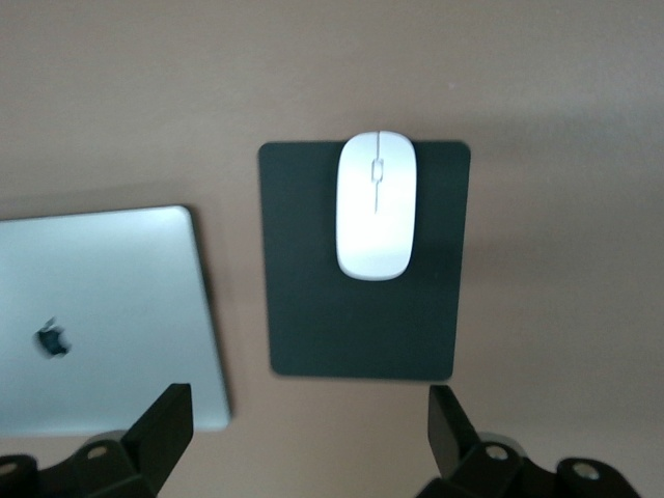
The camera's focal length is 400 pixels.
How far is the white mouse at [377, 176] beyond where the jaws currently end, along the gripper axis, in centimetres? Approximately 14.1 cm.
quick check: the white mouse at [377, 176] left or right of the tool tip Confirmed: right.
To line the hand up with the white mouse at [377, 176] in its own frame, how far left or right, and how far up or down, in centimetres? The gripper should go 4.1 cm right and 10.6 cm up.
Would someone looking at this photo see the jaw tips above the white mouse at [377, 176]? No.
